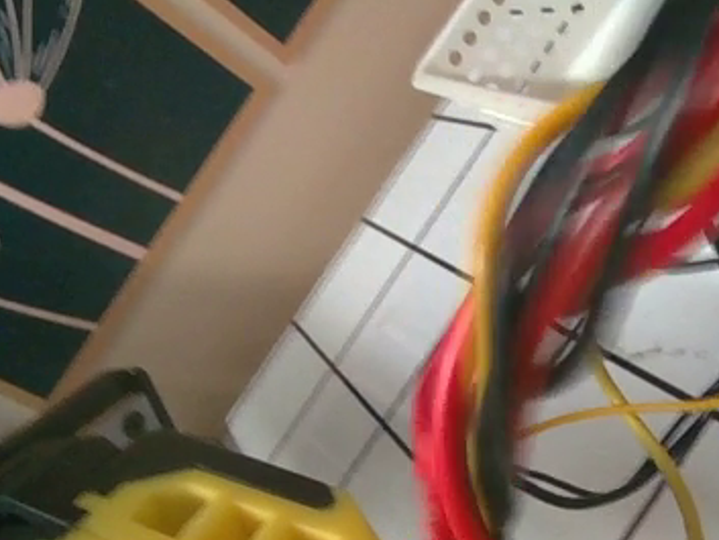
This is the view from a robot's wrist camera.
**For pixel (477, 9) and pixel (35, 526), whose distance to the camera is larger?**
Pixel (477, 9).

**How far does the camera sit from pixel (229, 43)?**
Approximately 67.8 cm.

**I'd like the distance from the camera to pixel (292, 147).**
Approximately 70.8 cm.

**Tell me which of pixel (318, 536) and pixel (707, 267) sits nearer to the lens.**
Pixel (318, 536).

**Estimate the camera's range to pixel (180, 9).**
Approximately 66.2 cm.

